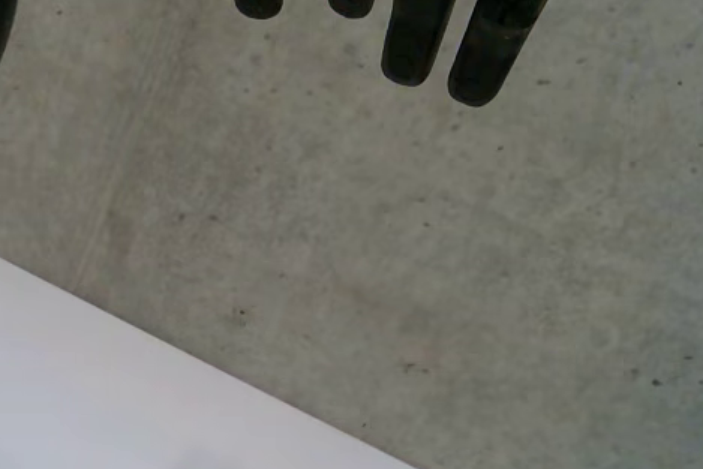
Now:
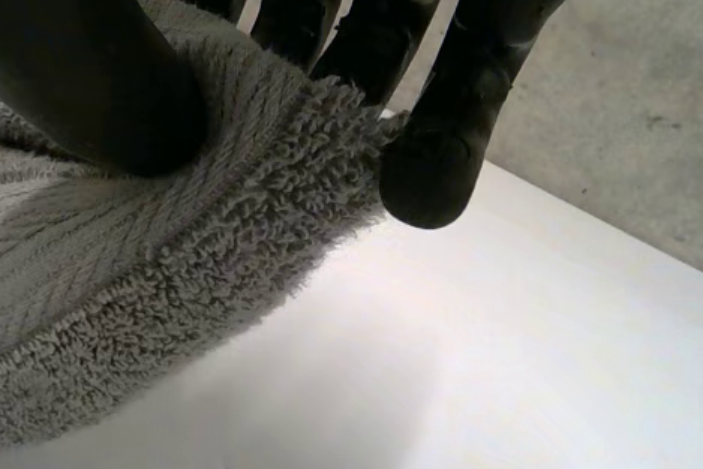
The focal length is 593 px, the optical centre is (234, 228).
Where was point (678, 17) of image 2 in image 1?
[414, 287]
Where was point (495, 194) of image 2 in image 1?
[291, 450]
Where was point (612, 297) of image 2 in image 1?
out of view
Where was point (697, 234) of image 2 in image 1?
[453, 458]
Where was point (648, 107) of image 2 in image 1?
[403, 355]
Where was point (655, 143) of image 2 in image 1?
[412, 384]
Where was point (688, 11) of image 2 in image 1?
[420, 283]
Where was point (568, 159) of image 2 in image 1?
[349, 398]
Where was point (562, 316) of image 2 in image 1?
out of view
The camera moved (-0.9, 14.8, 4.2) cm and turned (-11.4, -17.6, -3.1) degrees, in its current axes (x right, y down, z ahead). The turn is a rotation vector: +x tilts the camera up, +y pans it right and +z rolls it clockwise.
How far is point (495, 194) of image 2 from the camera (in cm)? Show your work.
Same point in image 1: (291, 450)
Lens distortion: small
Corrected for the turn = (291, 450) rotated by (11.4, 17.6, 3.1) degrees = (469, 342)
Parallax in y = 342 - 194 = 148 px
Pixels from centre = 342 - 228 = 114 px
Depth = (focal length × move down - pixels from centre × move ahead) / parallax = (593 × 14.8 - 114 × 4.2) / 148 = (8776.4 - 478.8) / 148 = 8297.6 / 148 = 56.1 cm
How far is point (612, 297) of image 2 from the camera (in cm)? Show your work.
Same point in image 1: out of view, so can't triangulate
Estimated depth ≈ 43.5 cm
